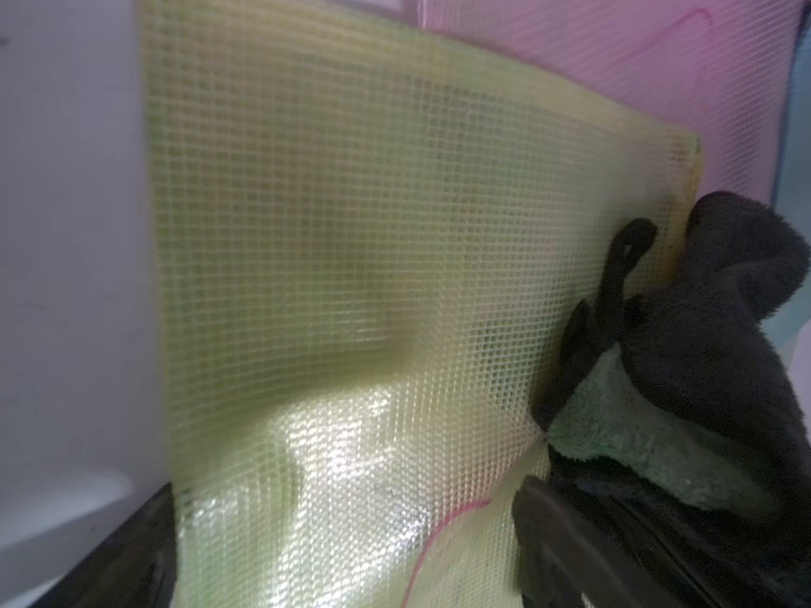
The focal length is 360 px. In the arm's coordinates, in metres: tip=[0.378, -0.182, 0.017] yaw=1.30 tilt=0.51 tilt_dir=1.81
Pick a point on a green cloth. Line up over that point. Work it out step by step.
Green cloth: at (610, 423)
Spot straight below the gripper: (336, 466)
Error right in the picture ≈ 0.104 m
Error up in the picture ≈ -0.004 m
Picture right, in the arm's axes = (cos(yaw), sin(yaw)) = (cos(1.30), sin(1.30)) = (0.267, 0.964)
Picture up, in the arm's axes = (-sin(yaw), cos(yaw)) = (-0.964, 0.267)
Move = error right × picture right + error up × picture up = 0.104 × (0.267, 0.964) + (-0.004) × (-0.964, 0.267) = (0.032, 0.099) m
Target = tip + move = (0.378, -0.182) + (0.032, 0.099) = (0.410, -0.083) m
Distance to move = √(0.032² + 0.099²) = 0.104 m
Lined up already (within 0.02 m)? 0.104 ≥ 0.02, so no
